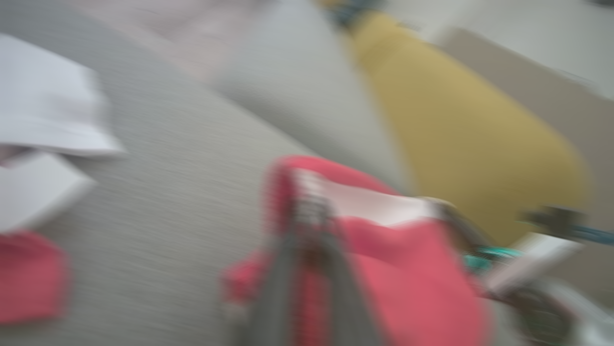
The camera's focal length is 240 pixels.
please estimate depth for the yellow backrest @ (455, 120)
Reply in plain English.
The yellow backrest @ (455, 120) is at a depth of 70.8 centimetres.
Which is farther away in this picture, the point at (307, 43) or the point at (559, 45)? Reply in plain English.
As for the point at (307, 43) and the point at (559, 45), the farther away is the point at (559, 45).
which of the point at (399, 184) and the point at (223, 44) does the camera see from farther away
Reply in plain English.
Comparing the point at (223, 44) and the point at (399, 184), the more distant object is the point at (223, 44).
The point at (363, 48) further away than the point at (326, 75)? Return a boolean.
True
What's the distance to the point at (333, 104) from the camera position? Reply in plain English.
The point at (333, 104) is at a depth of 54.5 centimetres.
